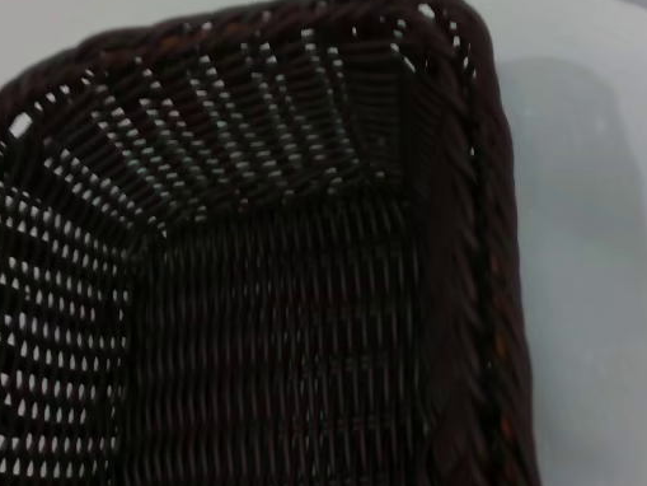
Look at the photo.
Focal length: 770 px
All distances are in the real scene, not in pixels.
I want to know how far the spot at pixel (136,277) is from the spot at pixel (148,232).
2.3 cm.
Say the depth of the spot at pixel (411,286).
32.1 cm.
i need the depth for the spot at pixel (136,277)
37.8 cm.
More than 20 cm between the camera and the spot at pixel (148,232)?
Yes.
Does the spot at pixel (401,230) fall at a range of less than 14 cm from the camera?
No.
